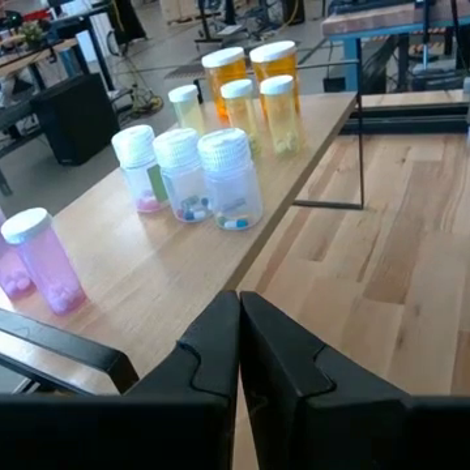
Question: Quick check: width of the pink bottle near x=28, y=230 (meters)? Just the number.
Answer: 0.023

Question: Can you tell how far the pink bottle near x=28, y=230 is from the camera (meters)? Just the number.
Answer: 0.228

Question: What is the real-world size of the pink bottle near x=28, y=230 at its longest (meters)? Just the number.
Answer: 0.065

